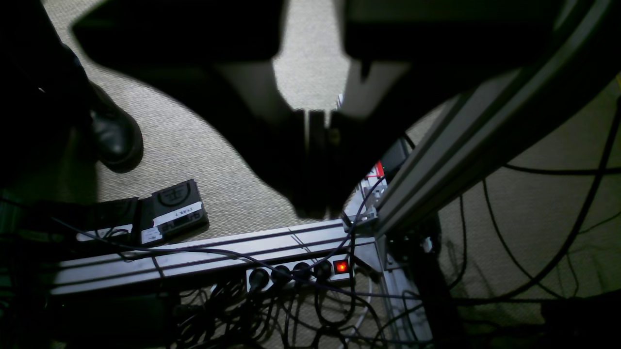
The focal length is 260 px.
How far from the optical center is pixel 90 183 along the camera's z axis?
1.951ft

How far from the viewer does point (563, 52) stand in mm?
157

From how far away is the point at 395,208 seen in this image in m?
0.426

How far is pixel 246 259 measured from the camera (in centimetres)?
50.5

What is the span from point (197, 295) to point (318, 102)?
0.547 meters

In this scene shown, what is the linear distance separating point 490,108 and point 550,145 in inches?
31.19

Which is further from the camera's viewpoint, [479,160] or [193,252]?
[193,252]

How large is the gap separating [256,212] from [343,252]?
0.214 meters

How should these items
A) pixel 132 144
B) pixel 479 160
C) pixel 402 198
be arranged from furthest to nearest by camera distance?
pixel 132 144, pixel 402 198, pixel 479 160

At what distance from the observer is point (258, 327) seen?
48.2cm

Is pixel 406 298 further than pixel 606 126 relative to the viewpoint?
No

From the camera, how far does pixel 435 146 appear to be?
0.287m

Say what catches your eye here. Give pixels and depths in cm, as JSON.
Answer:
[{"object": "power strip", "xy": [295, 273], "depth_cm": 51.1}]

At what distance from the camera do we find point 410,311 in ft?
1.597

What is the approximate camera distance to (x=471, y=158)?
251mm

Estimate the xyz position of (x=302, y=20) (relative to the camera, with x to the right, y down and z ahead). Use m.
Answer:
(-0.023, -0.520, 0.870)

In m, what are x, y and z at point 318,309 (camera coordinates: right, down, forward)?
(0.019, 0.263, 0.505)

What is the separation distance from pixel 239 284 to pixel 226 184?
0.755 ft
